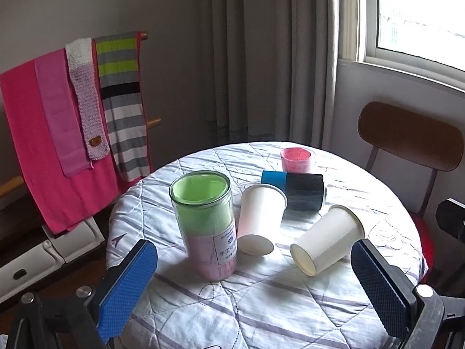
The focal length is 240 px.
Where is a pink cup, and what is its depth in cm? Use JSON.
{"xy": [295, 159], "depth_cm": 45.8}
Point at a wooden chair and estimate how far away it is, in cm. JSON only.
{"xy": [410, 143], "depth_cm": 72.9}
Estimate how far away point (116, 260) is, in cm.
30.1
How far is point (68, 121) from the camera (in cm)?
76.7
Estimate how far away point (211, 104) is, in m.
1.448
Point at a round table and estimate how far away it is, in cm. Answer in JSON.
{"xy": [257, 333], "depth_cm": 21.8}
